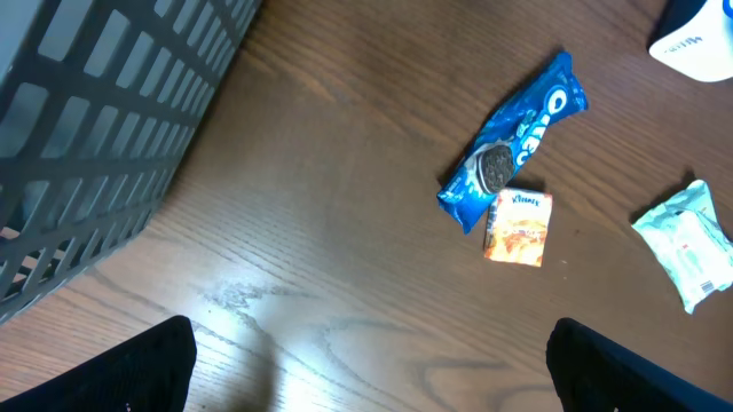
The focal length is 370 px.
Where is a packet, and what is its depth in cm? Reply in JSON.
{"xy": [551, 98], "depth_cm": 33.8}
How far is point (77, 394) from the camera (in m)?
0.061
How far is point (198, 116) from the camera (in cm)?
32.1
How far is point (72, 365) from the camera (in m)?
0.350
